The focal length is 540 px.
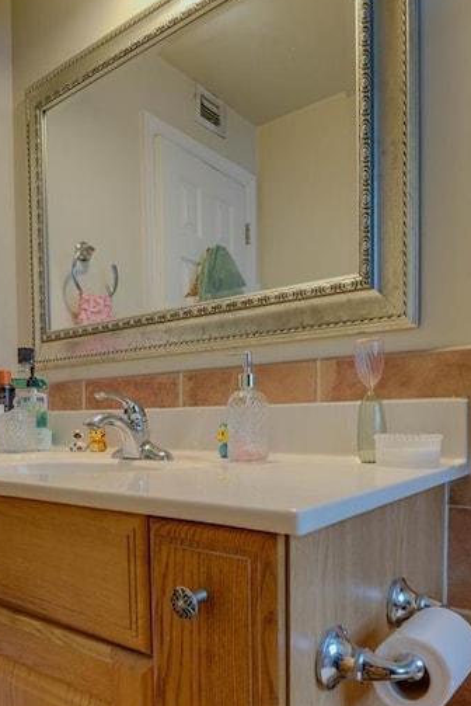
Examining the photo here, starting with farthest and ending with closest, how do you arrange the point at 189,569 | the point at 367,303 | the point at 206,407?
1. the point at 206,407
2. the point at 367,303
3. the point at 189,569

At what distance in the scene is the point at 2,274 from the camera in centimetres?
153

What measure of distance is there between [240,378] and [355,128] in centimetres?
45

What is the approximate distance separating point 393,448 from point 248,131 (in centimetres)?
68

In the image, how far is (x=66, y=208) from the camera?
1.46 metres

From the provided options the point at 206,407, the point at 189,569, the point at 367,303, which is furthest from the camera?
the point at 206,407

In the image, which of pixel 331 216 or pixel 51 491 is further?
pixel 331 216

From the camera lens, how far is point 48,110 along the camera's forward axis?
1.52m

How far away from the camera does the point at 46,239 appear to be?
148 cm

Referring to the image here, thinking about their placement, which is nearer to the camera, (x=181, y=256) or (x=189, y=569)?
(x=189, y=569)

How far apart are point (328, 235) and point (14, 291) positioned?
0.97 meters

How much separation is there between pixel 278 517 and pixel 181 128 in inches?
40.1

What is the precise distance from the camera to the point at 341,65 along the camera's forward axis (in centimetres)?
101

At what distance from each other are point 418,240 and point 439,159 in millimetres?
120

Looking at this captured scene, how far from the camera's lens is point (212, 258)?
1.15m

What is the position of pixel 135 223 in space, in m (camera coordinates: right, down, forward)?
(-0.23, -0.28, 1.29)

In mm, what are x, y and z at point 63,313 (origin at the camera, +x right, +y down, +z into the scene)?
(-452, -89, 1425)

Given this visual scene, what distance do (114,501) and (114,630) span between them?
0.46 feet

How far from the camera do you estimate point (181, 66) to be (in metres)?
1.24

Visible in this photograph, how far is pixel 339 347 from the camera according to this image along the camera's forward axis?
966 millimetres

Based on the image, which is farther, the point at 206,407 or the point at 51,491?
the point at 206,407

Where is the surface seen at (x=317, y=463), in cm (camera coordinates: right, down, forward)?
(13, 18, 85)

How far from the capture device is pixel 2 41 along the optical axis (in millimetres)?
1623
